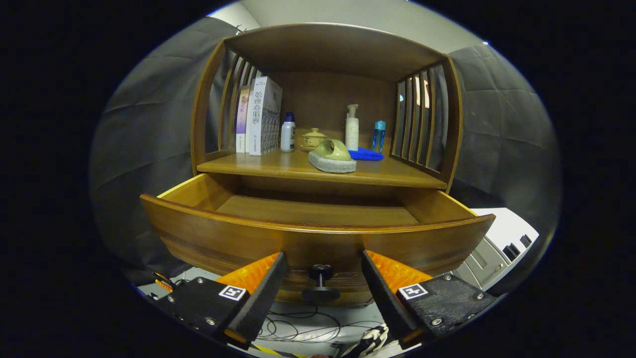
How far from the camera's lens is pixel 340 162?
28.8cm

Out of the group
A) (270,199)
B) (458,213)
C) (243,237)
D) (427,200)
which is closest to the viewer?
(243,237)

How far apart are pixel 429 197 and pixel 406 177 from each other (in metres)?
0.09

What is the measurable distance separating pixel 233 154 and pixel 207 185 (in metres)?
0.14

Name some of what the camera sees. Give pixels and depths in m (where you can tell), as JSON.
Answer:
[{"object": "small lidded pot", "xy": [313, 138], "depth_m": 0.467}, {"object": "small blue bottle", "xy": [379, 134], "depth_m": 0.489}, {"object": "wooden cabinet", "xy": [323, 54]}, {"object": "folded blue cloth", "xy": [366, 155], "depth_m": 0.452}, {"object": "pump bottle", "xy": [352, 129], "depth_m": 0.493}, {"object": "blue cap", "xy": [289, 117], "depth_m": 0.438}]

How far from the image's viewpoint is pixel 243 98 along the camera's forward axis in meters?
0.37

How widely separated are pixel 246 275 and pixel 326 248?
0.221 feet

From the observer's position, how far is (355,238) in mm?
119

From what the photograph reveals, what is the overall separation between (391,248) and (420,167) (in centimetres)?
35.4

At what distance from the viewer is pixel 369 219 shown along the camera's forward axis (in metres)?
0.37

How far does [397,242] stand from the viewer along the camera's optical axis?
123 millimetres

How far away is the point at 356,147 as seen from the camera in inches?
20.08

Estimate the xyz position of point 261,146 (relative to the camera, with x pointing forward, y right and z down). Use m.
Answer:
(0.396, -0.160, -0.116)

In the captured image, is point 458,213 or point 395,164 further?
point 395,164

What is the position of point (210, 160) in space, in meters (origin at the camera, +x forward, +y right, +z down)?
(0.321, -0.270, -0.068)

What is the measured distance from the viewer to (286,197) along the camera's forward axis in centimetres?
44.9

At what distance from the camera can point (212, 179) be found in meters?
0.32

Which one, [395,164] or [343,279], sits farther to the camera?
[395,164]
